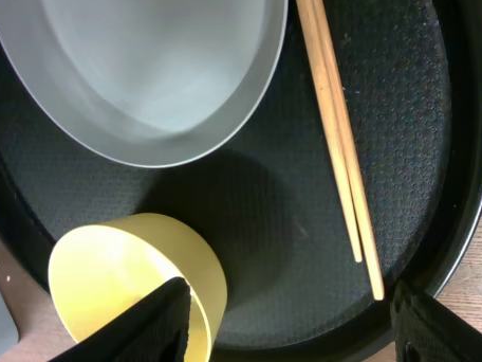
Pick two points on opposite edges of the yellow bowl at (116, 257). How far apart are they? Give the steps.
Real size ≈ 11.4 cm
Opposite edges: (48, 265), (226, 297)
Size in the image = √((226 - 48)² + (297 - 265)²) = 181 px
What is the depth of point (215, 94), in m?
0.198
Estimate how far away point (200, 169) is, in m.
0.218
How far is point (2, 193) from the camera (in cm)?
27.7
